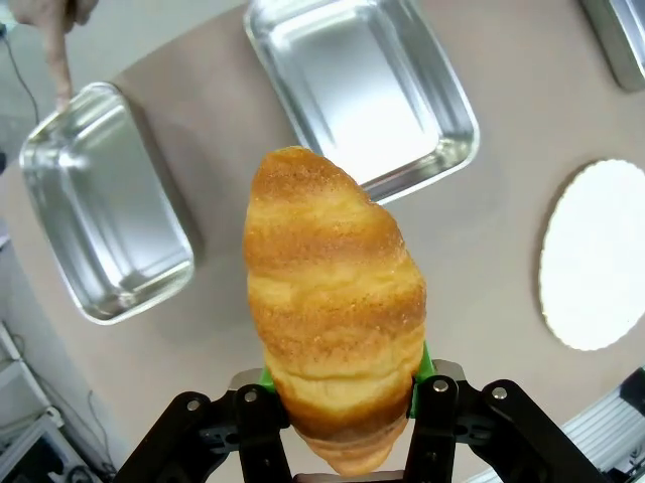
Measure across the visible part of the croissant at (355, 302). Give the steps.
Physical size ≈ 5.3 cm
Edge pixels: (257, 329), (425, 283)
Size in pixels = √((425 - 257)² + (329 - 283)²) = 174 px
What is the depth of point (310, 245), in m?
0.10
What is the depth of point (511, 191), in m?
0.32
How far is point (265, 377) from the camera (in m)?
0.12
